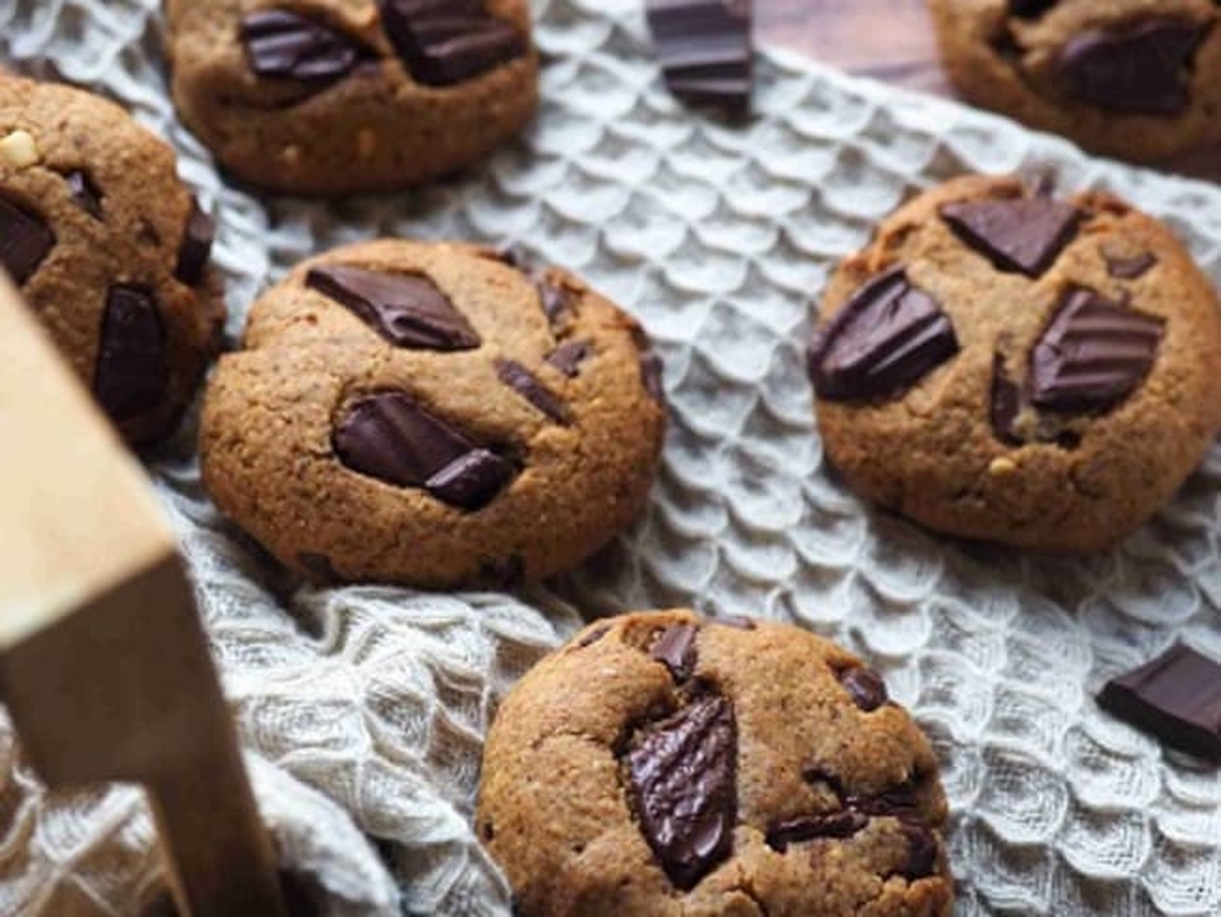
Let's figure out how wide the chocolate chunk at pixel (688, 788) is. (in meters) 0.015
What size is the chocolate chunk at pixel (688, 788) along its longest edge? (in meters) 0.026
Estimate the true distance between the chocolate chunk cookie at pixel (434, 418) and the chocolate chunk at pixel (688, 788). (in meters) 0.073
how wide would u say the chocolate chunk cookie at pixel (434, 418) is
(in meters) 0.069
